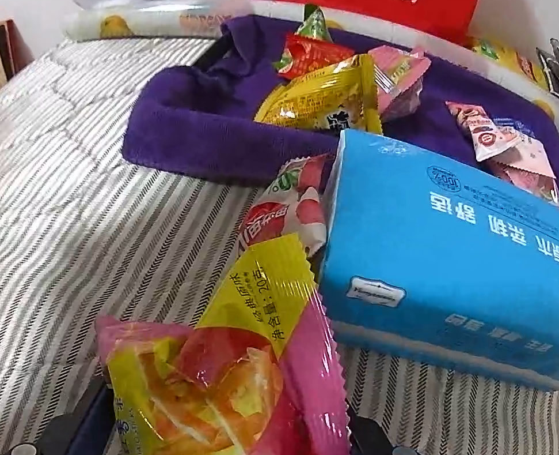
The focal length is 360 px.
### What's the depth of the red-and-white snack packet seen at column 282, row 217 in this frame? Answer in a sentence.
The scene depth at the red-and-white snack packet seen at column 282, row 217 is 0.133 m.

### How far back from the lens is the pink-and-yellow snack packet seen at column 236, row 419? Answer in a sentence.
The distance from the camera to the pink-and-yellow snack packet seen at column 236, row 419 is 0.079 m.

### Is the blue tissue pack seen at column 455, row 258 nearer to the camera than the spot at column 279, row 312, or the other way round? Answer in a sentence.
Between the spot at column 279, row 312 and the blue tissue pack seen at column 455, row 258, the one more in the foreground is the spot at column 279, row 312.

